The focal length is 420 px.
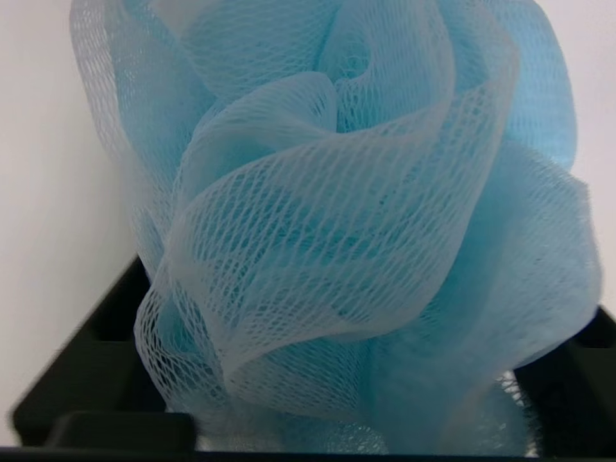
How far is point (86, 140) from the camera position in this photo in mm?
171

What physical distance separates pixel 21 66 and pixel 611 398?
218 millimetres

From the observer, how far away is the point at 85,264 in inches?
6.80

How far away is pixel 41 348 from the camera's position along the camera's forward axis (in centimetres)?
17.4

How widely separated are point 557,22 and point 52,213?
225mm

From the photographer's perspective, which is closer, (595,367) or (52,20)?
(595,367)

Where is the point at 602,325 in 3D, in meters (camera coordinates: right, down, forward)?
(0.059, 0.019, 0.084)

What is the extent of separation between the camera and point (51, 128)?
0.558 ft

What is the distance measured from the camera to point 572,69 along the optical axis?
17.7 cm

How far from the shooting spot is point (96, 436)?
60 mm

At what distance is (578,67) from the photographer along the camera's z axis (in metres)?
0.18

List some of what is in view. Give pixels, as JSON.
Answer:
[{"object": "pouf", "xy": [335, 225]}]

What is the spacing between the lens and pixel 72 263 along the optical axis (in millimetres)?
173

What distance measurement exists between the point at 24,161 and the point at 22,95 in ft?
0.09

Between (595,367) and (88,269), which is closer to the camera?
(595,367)

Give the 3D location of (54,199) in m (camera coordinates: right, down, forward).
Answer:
(-0.106, -0.013, 0.171)

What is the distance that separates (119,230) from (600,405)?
0.17 meters
